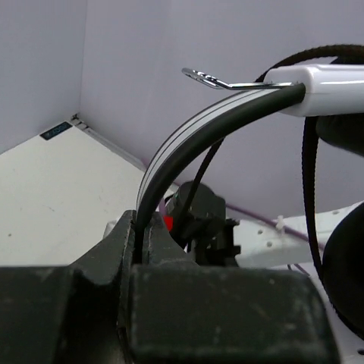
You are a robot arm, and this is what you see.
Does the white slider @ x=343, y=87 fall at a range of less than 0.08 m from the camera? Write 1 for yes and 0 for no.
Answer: 0
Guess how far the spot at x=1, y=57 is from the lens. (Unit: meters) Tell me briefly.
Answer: Maybe 0.618 m.
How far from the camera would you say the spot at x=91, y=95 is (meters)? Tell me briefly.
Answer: About 0.905 m from the camera.
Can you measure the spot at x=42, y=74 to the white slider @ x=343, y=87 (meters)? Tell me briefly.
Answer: That's roughly 0.807 m.
